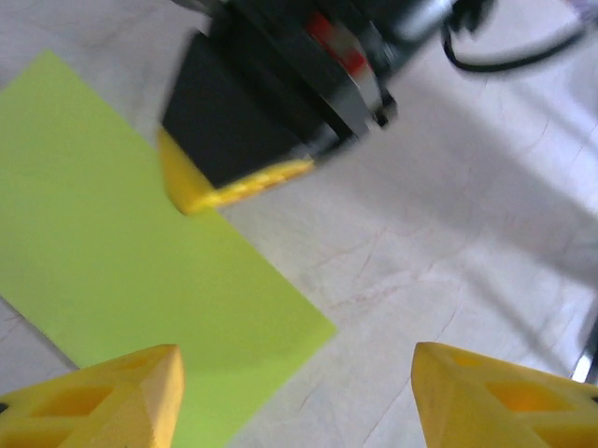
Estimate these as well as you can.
the creased lime-green paper sheet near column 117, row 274 ahead of fingertips along the approach axis (inches) = 3.1
the creased lime-green paper sheet lateral side vs the fingertips = left
